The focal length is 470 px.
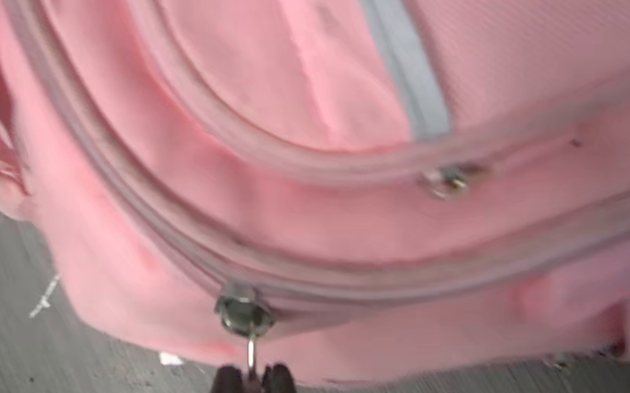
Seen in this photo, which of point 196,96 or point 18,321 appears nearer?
point 196,96

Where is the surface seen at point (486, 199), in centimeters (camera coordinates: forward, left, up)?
(12.6, -4.2, 0.0)

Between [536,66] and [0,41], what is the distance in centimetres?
13.9

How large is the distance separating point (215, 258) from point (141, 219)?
19mm

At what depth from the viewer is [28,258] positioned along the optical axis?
9.16 inches

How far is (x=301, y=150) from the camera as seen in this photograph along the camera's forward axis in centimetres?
10.9

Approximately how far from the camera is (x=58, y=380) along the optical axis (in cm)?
24.0

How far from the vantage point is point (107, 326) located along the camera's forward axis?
13.3 cm

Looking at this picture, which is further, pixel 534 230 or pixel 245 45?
pixel 534 230

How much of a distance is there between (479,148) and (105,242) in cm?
9.5

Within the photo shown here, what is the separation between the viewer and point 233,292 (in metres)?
0.111

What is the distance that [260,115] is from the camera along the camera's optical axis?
0.107 m

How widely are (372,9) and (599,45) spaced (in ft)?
0.202

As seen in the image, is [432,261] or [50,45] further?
[432,261]

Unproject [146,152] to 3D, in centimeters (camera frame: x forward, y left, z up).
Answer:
(10.5, 3.9, 1.0)

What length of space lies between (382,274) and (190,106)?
59 mm

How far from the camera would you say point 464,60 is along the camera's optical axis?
0.117 meters

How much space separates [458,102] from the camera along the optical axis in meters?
0.116

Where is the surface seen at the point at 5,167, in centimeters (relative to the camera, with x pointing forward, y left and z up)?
(14.5, 10.3, 0.9)

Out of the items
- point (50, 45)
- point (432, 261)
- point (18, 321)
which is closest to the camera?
point (50, 45)

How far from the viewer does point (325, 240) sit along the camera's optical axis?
115 mm

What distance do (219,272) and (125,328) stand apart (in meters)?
0.040

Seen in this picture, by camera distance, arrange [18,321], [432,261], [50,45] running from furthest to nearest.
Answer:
1. [18,321]
2. [432,261]
3. [50,45]
